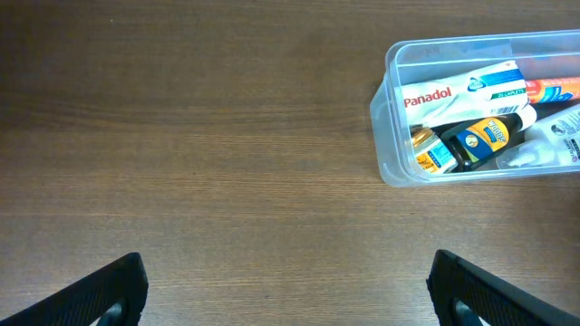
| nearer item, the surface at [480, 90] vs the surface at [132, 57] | the surface at [480, 90] |
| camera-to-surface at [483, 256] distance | 32.5 centimeters |
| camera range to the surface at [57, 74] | 35.4 centimeters |
